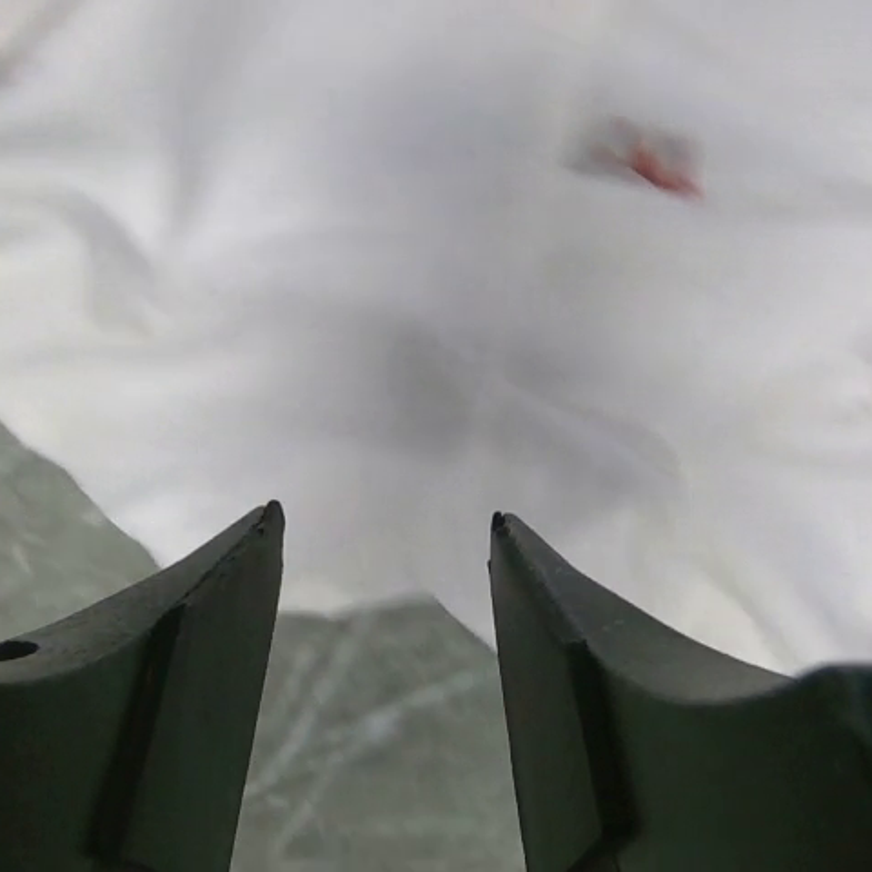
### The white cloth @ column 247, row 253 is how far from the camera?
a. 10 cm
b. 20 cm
b

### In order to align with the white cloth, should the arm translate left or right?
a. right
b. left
b

